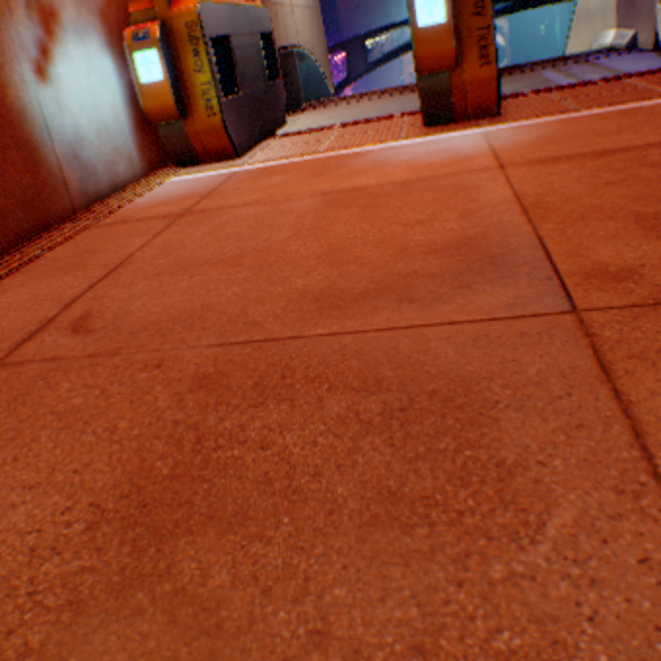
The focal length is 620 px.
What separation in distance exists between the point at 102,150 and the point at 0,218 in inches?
43.0

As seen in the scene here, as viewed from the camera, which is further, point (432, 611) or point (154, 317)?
point (154, 317)

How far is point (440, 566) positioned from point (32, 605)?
22.5 inches

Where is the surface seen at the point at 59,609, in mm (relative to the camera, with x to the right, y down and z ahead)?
(-378, 380, 888)

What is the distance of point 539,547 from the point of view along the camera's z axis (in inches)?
33.6

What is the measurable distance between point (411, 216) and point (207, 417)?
130 centimetres

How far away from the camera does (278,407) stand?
126 cm

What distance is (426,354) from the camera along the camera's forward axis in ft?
4.43

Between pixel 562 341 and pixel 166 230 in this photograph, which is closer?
pixel 562 341

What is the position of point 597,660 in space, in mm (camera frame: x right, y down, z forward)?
(278, 341, 711)

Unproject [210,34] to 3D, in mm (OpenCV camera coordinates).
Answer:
(-798, -1975, 3903)

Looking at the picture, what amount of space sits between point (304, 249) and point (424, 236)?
42 centimetres

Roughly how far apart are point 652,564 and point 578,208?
4.83 feet

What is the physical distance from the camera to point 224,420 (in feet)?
4.10

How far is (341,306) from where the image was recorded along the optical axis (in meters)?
1.66

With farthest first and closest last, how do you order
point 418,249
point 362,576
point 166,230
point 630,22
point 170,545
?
point 630,22 → point 166,230 → point 418,249 → point 170,545 → point 362,576

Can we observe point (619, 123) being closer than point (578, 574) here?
No

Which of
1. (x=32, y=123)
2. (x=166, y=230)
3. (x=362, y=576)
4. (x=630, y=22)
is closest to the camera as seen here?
(x=362, y=576)

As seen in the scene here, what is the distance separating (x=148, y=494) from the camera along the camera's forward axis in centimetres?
108

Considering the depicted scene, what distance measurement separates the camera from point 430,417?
1.15 metres

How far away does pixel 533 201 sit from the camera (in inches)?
86.5

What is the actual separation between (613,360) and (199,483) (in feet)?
2.60

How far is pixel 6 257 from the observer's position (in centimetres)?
283
